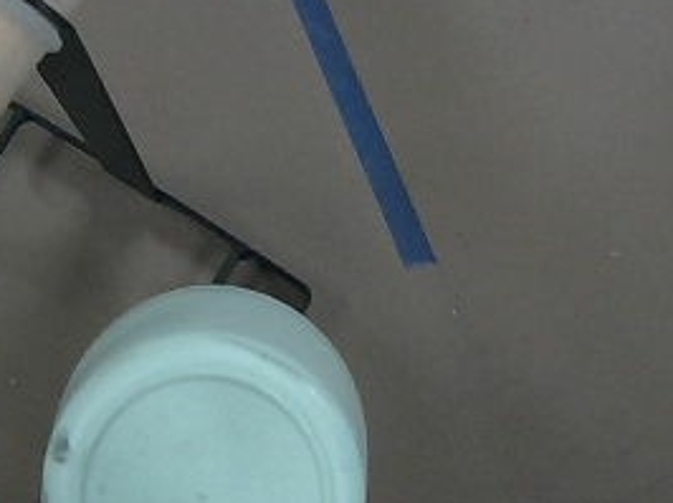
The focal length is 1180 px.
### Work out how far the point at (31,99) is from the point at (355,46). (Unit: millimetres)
105 millimetres.

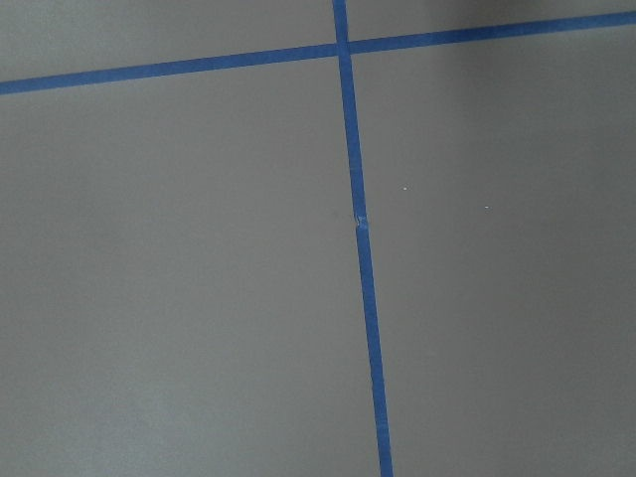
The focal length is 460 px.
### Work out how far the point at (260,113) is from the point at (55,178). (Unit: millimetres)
171 millimetres.

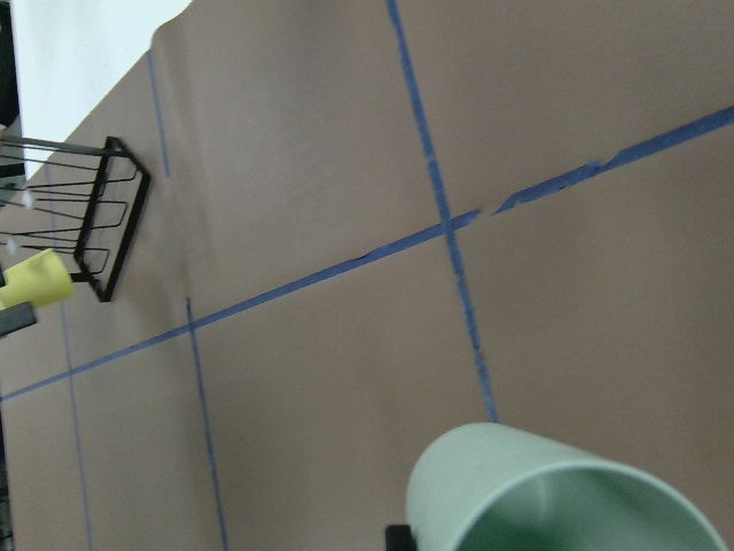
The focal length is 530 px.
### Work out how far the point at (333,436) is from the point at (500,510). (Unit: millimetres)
378 millimetres.

